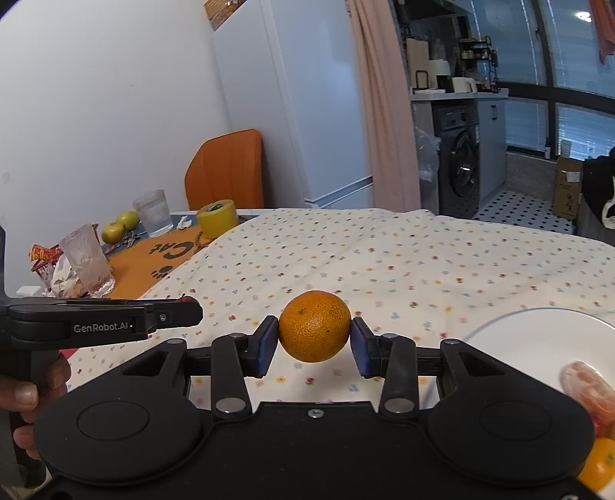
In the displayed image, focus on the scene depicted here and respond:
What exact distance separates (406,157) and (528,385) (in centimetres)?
124.8

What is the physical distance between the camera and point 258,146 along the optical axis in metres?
1.041

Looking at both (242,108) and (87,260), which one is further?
(242,108)

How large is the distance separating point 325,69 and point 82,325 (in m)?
1.073

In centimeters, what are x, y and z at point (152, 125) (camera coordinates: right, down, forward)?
(-74.2, -58.0, 104.9)

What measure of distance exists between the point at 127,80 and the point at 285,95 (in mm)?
777

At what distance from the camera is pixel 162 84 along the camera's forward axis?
100.6cm

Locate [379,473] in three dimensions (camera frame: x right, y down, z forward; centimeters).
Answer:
(1.1, 3.8, 3.8)

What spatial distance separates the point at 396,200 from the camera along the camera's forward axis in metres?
1.218

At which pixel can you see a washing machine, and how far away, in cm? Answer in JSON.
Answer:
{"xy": [463, 169], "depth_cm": 159.9}

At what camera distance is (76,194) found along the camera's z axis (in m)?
0.899

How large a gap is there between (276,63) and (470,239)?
855mm

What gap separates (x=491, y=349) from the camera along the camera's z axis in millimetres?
176

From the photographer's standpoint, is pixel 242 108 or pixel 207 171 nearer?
pixel 242 108

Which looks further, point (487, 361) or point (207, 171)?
point (207, 171)

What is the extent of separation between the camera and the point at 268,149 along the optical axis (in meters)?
1.085

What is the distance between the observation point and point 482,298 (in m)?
0.256

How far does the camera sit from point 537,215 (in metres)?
1.715

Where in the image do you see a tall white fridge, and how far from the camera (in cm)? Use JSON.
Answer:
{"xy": [307, 115], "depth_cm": 92.2}

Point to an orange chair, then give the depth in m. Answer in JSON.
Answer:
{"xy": [226, 169], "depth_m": 1.162}
